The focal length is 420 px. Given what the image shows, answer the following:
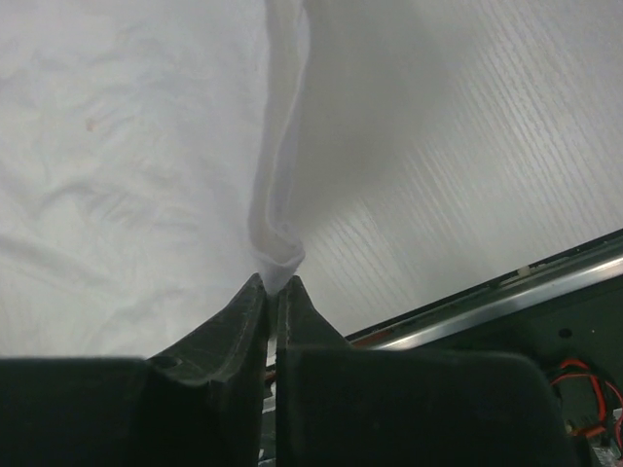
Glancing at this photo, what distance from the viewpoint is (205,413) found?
0.053 metres

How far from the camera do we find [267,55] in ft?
0.727

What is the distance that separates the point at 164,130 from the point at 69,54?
7.9 cm

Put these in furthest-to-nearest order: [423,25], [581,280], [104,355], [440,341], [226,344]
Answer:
[104,355], [440,341], [581,280], [423,25], [226,344]

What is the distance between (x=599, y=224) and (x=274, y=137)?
171 millimetres

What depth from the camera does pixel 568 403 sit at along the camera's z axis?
0.805ft

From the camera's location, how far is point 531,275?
233 mm

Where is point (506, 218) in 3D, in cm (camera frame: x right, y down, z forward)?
(10.1, -0.8, 22.2)

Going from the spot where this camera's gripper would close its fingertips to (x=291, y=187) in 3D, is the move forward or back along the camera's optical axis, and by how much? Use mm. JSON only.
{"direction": "forward", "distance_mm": 98}

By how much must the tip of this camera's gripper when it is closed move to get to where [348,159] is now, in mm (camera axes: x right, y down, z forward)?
(35, -58, 84)

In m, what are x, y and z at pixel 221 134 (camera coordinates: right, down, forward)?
(-0.054, -0.059, 0.247)

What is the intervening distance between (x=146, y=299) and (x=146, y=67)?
17.1 centimetres

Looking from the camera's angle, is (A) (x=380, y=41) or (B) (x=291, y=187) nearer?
(A) (x=380, y=41)

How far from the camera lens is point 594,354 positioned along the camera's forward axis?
23.5cm

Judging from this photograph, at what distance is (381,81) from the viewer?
0.212 metres

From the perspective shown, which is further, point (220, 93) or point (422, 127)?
point (220, 93)

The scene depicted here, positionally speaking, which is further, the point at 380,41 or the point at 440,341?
the point at 440,341

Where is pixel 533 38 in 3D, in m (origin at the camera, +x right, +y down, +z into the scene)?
(0.098, -0.087, 0.189)

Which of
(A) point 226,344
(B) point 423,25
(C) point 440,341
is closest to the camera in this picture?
(A) point 226,344

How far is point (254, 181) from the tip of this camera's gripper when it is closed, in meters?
0.111

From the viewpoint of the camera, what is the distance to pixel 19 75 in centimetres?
27.1

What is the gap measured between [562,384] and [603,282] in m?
0.064

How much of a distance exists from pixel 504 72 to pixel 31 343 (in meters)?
0.445

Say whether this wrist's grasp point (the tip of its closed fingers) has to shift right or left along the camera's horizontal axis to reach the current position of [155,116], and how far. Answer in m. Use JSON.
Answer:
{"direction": "left", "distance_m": 0.083}

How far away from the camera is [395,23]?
0.658ft

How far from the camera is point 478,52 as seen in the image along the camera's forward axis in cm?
19.6

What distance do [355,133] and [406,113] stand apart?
0.028 metres
